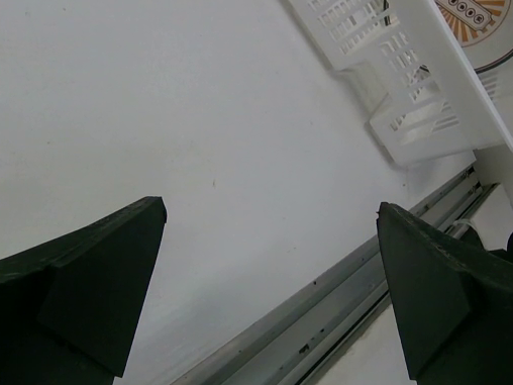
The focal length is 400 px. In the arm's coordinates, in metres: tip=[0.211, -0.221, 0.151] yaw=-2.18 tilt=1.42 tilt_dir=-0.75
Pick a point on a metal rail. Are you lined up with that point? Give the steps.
Metal rail: at (365, 284)
Spot straight below the gripper: (122, 269)
Gap right in the picture ≈ 0.238 m
Gap up in the picture ≈ 0.024 m, after correcting for the viewing angle (in raw pixels, the point is below the landing spot)
Picture right, in the arm's axes = (cos(yaw), sin(yaw)) = (cos(-2.18), sin(-2.18)) = (-0.572, -0.820)
Picture up, in the arm's axes = (-sin(yaw), cos(yaw)) = (0.820, -0.572)
Move = gap right · picture right + gap up · picture up = 0.238 · (-0.572, -0.820) + 0.024 · (0.820, -0.572) = (-0.116, -0.209) m
Target = tip + move = (0.211, -0.221) + (-0.116, -0.209) = (0.095, -0.430) m
Distance to move = √((-0.116)² + (-0.209)²) = 0.239 m
Lined up (within 0.02 m)? 0.239 ≥ 0.02, so no
